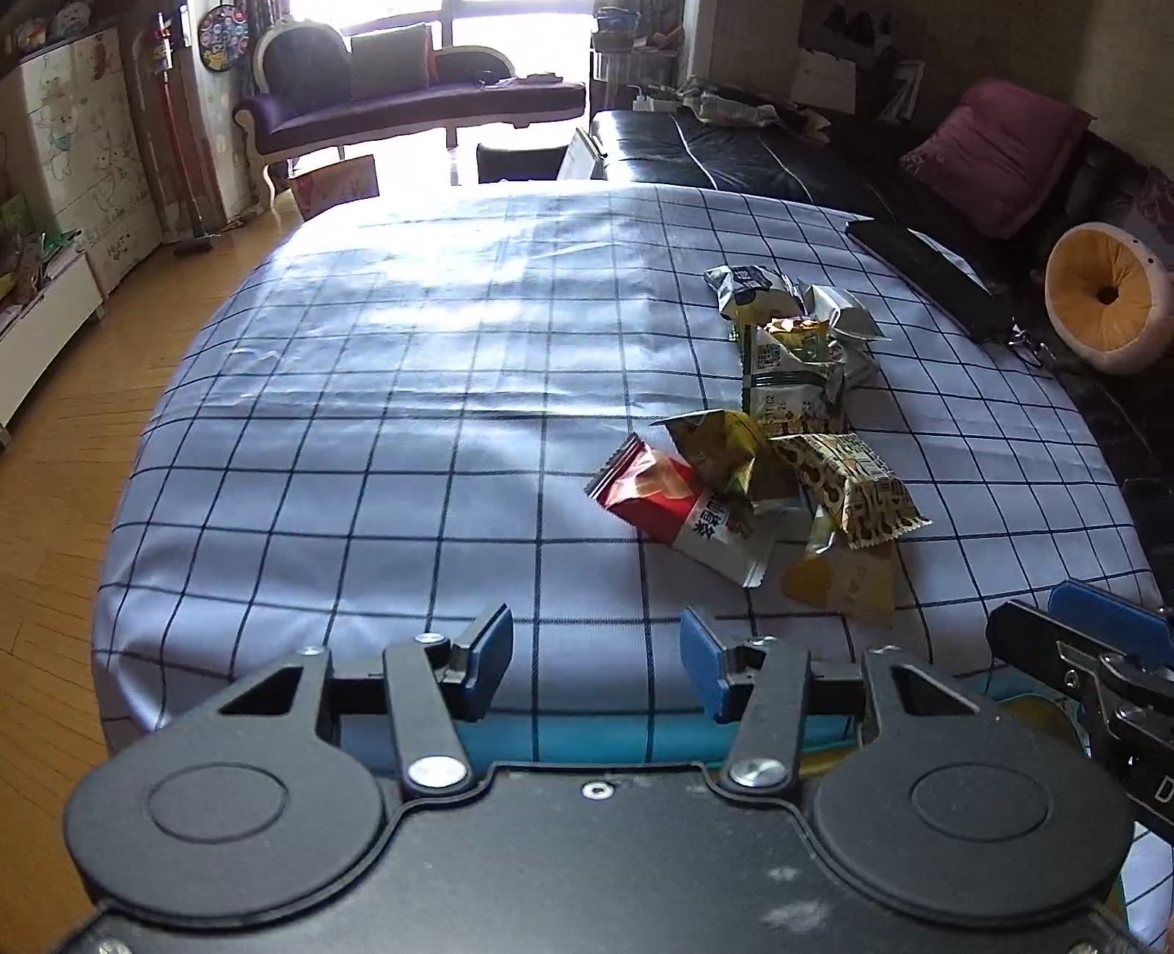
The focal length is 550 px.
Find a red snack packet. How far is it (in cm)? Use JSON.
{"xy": [650, 488], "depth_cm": 21.5}
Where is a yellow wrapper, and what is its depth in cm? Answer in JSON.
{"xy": [837, 577], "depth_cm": 20.4}
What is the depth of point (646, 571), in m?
0.210
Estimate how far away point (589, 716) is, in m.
0.177
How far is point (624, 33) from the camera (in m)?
1.684
